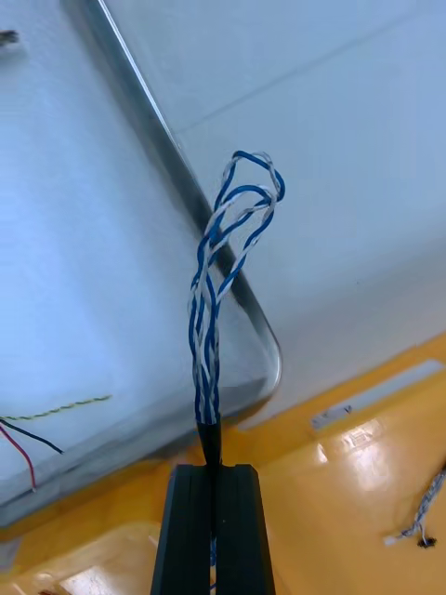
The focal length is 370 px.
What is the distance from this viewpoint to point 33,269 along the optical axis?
227mm

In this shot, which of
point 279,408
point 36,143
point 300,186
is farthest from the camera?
point 279,408

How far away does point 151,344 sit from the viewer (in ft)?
0.801

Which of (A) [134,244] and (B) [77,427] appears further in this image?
(B) [77,427]

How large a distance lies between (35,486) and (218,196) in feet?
0.761

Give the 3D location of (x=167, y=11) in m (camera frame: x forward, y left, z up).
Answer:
(0.207, 0.027, 0.163)

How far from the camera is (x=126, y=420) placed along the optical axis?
0.831 ft

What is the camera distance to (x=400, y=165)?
239 millimetres

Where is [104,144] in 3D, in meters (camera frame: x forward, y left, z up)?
(0.216, 0.065, 0.090)

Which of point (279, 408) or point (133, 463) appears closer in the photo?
point (133, 463)

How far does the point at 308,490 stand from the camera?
0.284 metres

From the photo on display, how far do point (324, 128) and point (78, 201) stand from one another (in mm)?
159

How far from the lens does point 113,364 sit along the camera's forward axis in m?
0.244

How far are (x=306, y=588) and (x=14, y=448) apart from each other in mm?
262

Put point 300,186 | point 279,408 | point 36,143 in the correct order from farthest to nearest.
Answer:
point 279,408 → point 300,186 → point 36,143

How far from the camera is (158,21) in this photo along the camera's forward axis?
0.207m

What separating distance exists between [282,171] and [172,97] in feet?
0.264

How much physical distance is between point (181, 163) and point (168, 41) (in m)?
0.078

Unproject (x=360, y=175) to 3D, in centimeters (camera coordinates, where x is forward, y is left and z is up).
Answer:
(23.8, -9.5, 8.0)

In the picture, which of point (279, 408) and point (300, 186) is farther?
point (279, 408)

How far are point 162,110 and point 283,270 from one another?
12.5 cm

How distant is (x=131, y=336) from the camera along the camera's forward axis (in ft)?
0.793

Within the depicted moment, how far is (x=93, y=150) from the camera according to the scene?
0.216 metres
